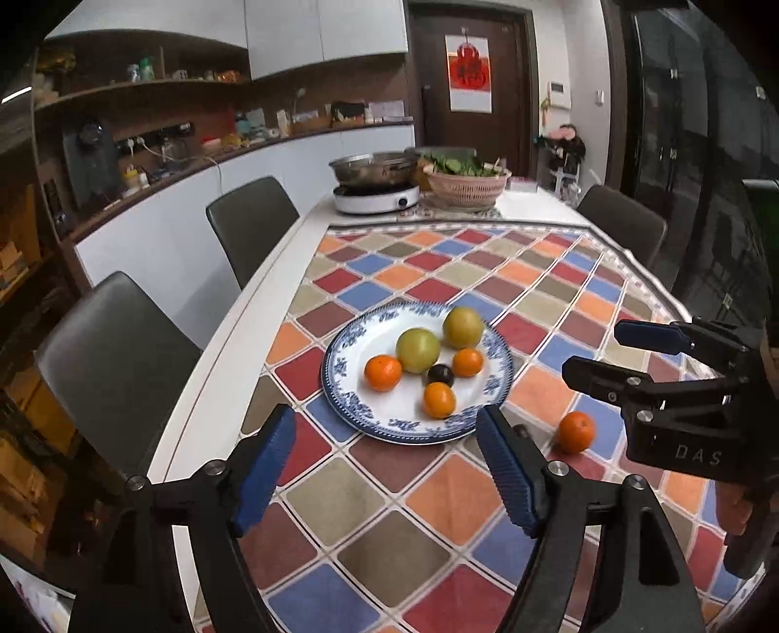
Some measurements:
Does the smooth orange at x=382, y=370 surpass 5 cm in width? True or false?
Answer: False
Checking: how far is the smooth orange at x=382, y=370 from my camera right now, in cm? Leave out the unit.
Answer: 30.5
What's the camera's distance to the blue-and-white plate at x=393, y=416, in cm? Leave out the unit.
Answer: 29.0
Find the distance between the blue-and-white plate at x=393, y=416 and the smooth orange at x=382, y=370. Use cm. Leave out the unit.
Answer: 4.8
